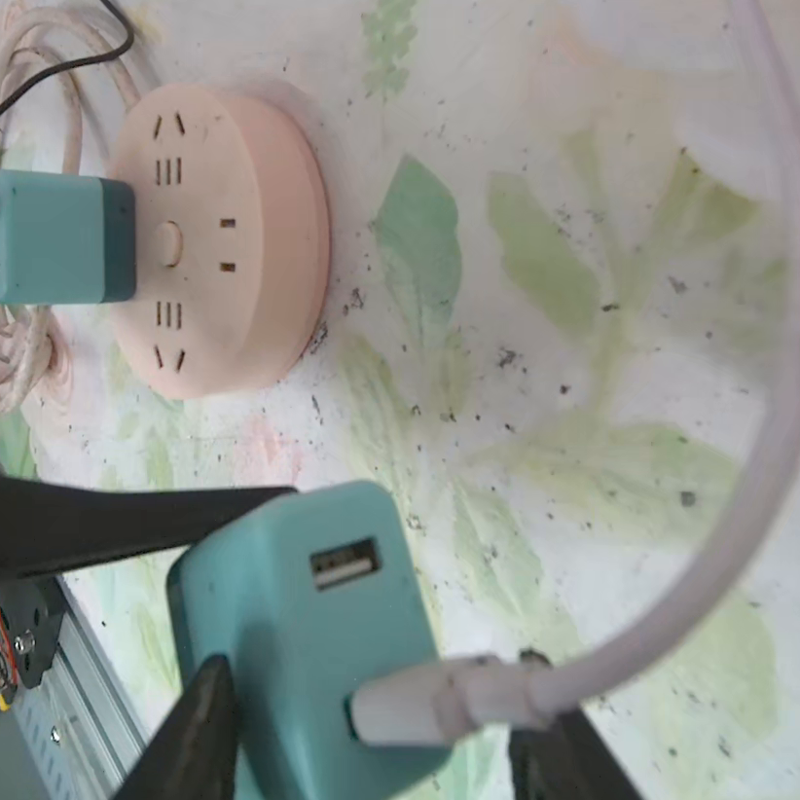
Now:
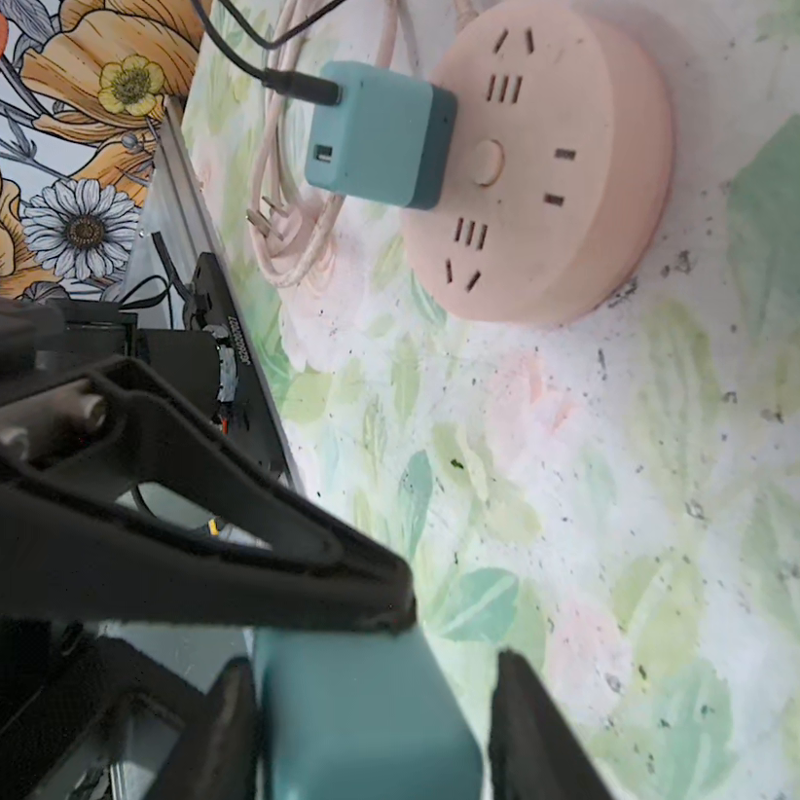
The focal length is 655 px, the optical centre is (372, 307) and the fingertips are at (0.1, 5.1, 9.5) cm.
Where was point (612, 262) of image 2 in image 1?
[298, 312]
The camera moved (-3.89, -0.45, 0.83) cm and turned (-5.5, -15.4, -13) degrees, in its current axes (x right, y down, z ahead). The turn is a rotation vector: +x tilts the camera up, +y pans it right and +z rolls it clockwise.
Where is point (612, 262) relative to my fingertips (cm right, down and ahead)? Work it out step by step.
In image 1: (298, 312)
Lens distortion: small
Corrected for the turn = (298, 312) rotated by (5.5, 15.4, 13) degrees = (482, 252)
Parallax in x = 482 - 612 = -130 px
Pixels from centre = 482 - 372 = 110 px
Depth = (focal length * move right - pixels from centre * move ahead) / parallax = (655 * (-3.89) - 110 * 0.83) / (-130) = (-2547.95 - 91.3) / (-130) = -2639.25 / (-130) = 20.3 cm
Right of the camera = (x - centre x) * depth / focal length = (612 - 372) * 20.3 / 655 = 7.4 cm
Down from the camera = (y - centre y) * depth / focal length = (262 - 307) * 20.3 / 655 = -1.4 cm
Offset = (right, down, depth) - fingertips = (7.4, -1.4, 20.3) - (0.1, 5.1, 9.5) = (7.3, -6.5, 10.8) cm
Between the fingers? no
